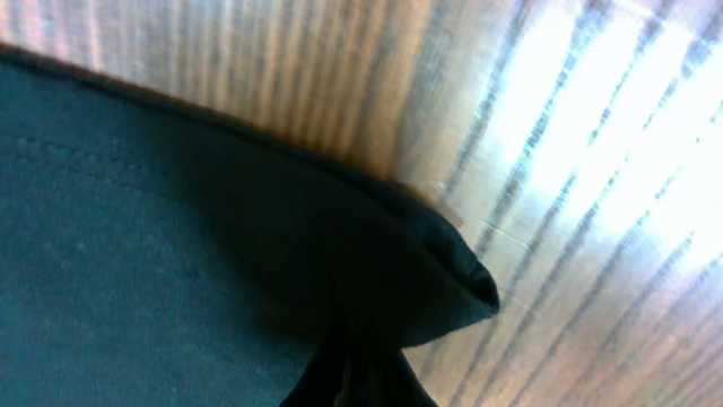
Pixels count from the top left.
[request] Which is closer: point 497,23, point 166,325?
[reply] Point 497,23.
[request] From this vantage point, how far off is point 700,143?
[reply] 2.7 inches.
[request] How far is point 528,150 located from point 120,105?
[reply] 3.0 inches.
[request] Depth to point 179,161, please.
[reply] 2.8 inches.
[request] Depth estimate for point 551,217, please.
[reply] 3.1 inches.
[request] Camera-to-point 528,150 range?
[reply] 2.8 inches.
